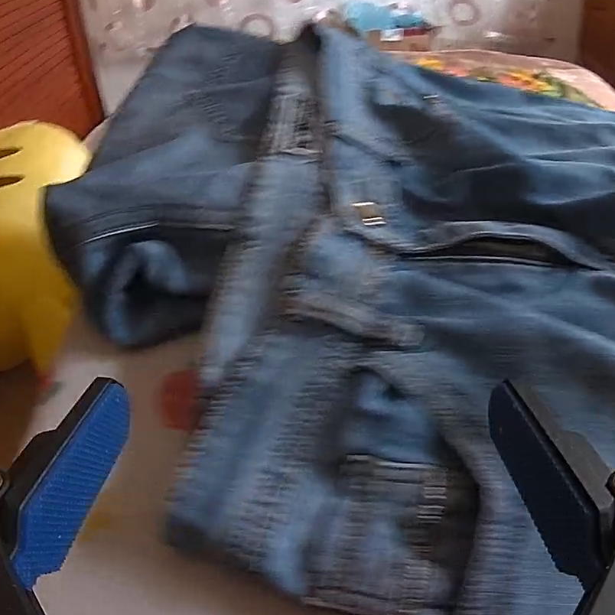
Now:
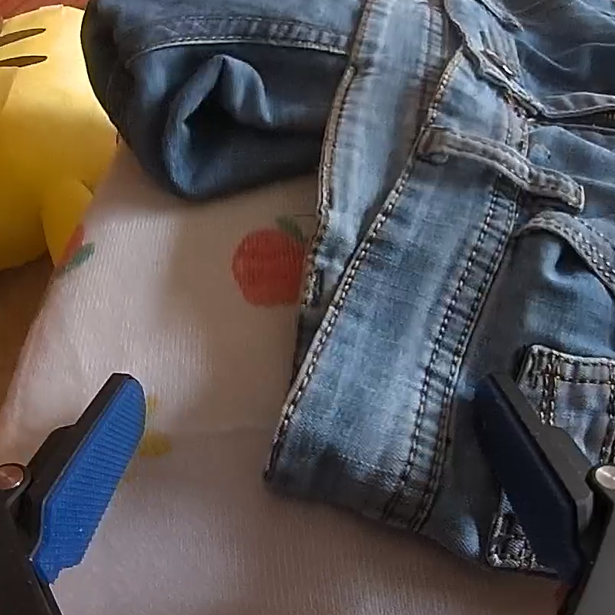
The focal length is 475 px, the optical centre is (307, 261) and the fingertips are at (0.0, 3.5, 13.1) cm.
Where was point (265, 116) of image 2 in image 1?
[176, 285]
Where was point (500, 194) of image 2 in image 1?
[342, 339]
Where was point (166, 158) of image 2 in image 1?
[106, 320]
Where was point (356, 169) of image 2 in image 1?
[231, 330]
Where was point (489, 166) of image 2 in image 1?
[327, 321]
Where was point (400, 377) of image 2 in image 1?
[242, 477]
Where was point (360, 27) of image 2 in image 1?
[244, 203]
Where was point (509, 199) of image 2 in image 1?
[351, 342]
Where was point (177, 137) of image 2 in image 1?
[115, 302]
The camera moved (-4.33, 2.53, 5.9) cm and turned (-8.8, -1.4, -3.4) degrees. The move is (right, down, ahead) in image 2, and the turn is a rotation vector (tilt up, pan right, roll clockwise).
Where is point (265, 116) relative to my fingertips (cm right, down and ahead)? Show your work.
In image 1: (176, 285)
Lens distortion: small
Corrected for the turn = (176, 285) rotated by (8.8, 1.4, 3.4) degrees = (189, 204)
Parallax in y = 204 - 116 = 88 px
Pixels from centre = 204 - 261 = -57 px
Depth = (focal length * move down - pixels from centre * move ahead) / parallax = (475 * 2.53 - (-57) * 5.9) / 88 = (1201.75 - (-336.3)) / 88 = 1538.05 / 88 = 17.5 cm
Right of the camera: about -1.6 cm
Down from the camera: about -5.5 cm
From the fingertips = (right, down, depth) - fingertips = (-1.6, -5.5, 17.5) - (0.0, 3.5, 13.1) = (-1.6, -9.0, 4.4) cm
Between the fingers? no
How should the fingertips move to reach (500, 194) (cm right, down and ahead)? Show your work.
In image 1: (342, 339)
Lens distortion: too large to triangulate
Depth: about 13.7 cm
Right of the camera: about 6.0 cm
Down from the camera: about -2.1 cm
From the fingertips = (right, down, depth) - fingertips = (6.0, -2.1, 13.7) - (0.0, 3.5, 13.1) = (6.0, -5.6, 0.6) cm
Between the fingers? no
